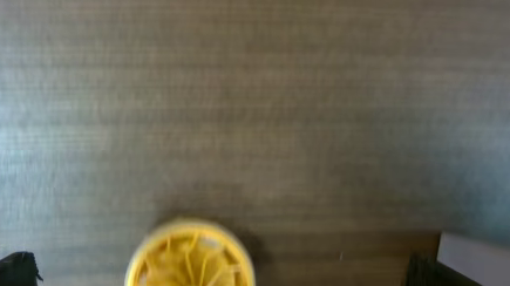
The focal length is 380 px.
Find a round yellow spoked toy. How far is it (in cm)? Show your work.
Position in the image: (191, 277)
Opposite edges: (124, 283), (255, 283)
Size in the image = 255 − 124 = 131 px
Physical size ≈ 5.1 cm
Depth = focal length × physical size ÷ size in the image = 380 × 5.1 ÷ 131 = 14.8 cm
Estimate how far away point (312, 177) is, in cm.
18.1
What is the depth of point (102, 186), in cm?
17.2
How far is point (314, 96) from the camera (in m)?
0.18
